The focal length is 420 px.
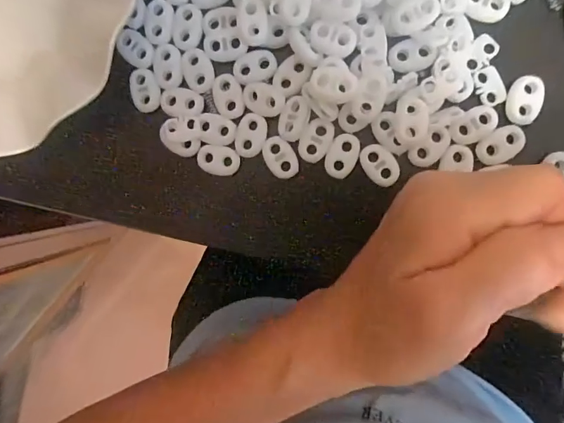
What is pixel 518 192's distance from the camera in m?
0.138

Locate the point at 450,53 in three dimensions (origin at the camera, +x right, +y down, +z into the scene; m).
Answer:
(0.079, -0.074, 0.198)

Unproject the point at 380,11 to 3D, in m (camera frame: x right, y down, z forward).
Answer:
(0.048, -0.096, 0.204)

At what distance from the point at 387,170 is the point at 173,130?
11.1 cm

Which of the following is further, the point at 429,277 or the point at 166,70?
the point at 166,70

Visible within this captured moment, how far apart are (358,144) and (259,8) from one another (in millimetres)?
82

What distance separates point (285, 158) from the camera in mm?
213

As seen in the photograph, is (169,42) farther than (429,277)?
Yes

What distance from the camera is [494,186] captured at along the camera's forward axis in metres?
0.137

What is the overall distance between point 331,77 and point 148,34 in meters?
0.099

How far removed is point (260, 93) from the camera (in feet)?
0.695

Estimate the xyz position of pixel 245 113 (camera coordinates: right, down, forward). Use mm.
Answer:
(-19, -50, 216)

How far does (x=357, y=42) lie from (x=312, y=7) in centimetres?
2.6

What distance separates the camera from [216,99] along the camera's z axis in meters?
0.215

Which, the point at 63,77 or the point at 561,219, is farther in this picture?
the point at 63,77

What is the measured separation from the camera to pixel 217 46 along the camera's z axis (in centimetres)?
21.5

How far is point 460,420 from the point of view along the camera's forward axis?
0.282 meters

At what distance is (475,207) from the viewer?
13.6 cm

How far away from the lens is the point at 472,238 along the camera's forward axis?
0.451ft
